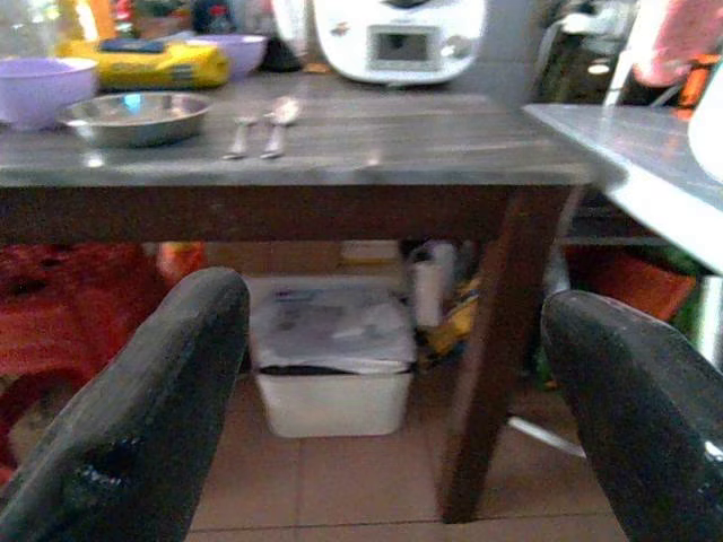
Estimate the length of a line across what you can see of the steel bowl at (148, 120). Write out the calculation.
Real span ≈ 14.7 cm
Edges: (59, 120), (202, 120)
Apparent span = 202 - 59 = 143 px
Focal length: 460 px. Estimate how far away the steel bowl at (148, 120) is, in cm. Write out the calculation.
Depth = focal length × real span / apparent span = 460 × 14.7 / 143 = 47.3 cm
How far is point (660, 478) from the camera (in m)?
0.066
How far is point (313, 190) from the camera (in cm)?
46.7
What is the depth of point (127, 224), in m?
0.482
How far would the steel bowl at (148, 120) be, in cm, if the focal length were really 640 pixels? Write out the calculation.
Depth = focal length × real span / apparent span = 640 × 14.7 / 143 = 65.8 cm
